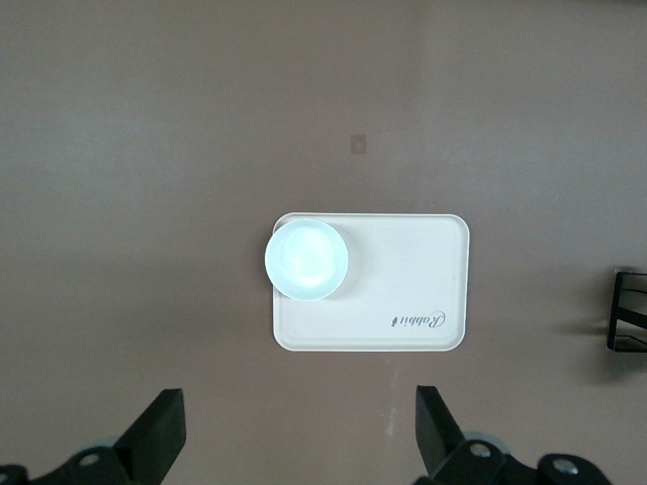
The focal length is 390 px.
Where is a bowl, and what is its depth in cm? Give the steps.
Pixel: (306, 253)
Endpoints: (265, 259), (347, 259)
Span in pixels = 347 - 265 = 82 px
Physical span ~ 11.9 cm
Depth = focal length * physical span / span in pixels = 390 * 11.9 / 82 = 56.6 cm
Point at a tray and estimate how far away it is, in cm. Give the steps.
Pixel: (400, 298)
Endpoints: (370, 351), (371, 214)
Span in pixels = sqrt((371 - 370)**2 + (351 - 214)**2) = 137 px
Physical span ~ 21.9 cm
Depth = focal length * physical span / span in pixels = 390 * 21.9 / 137 = 62.3 cm
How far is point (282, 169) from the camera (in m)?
0.60
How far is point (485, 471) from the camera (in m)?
0.10
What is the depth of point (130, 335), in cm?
62.4
